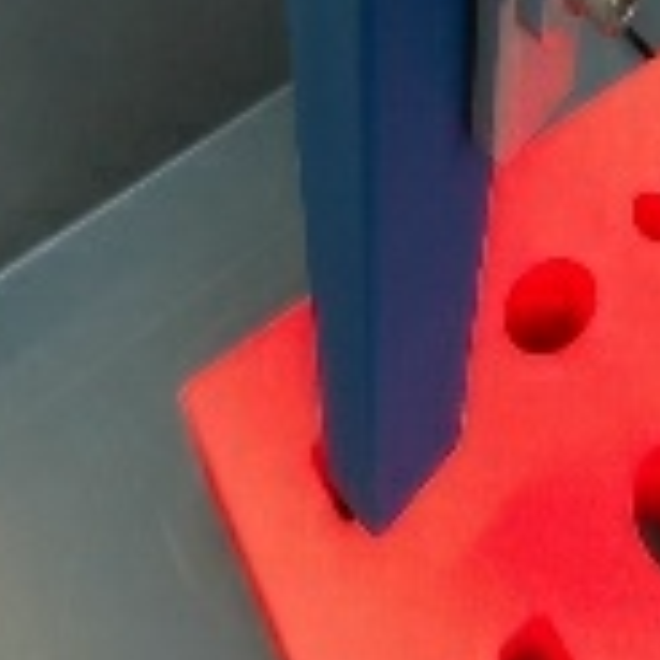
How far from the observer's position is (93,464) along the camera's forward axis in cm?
33.3

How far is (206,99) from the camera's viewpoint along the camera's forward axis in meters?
0.385

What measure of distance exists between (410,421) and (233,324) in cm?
16.4

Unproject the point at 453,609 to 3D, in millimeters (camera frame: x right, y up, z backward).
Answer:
(37, -62, -255)

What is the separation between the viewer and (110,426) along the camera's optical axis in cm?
33.9

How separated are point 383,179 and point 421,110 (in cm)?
1.1

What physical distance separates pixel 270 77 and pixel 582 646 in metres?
0.242

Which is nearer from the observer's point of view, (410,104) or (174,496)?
(410,104)

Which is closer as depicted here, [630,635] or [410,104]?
[410,104]

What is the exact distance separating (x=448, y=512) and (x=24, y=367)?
0.598ft

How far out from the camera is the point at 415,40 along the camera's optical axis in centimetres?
12.3

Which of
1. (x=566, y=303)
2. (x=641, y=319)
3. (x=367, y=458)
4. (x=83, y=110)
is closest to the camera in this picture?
(x=367, y=458)

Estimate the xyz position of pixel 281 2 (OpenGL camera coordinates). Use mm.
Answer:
(-22, 114, -384)

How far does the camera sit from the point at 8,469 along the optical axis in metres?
0.335

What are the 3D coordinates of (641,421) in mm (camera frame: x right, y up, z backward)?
(104, -23, -274)

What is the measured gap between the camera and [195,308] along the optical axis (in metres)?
0.358

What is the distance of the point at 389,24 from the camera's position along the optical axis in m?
0.117

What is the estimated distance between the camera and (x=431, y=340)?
7.31 inches

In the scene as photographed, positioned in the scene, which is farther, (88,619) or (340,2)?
(88,619)

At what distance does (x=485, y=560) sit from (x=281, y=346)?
87 mm

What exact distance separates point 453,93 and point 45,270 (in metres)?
0.270

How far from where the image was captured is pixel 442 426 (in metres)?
0.219

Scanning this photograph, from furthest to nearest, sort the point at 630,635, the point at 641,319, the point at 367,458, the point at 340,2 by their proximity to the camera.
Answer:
the point at 641,319 → the point at 630,635 → the point at 367,458 → the point at 340,2
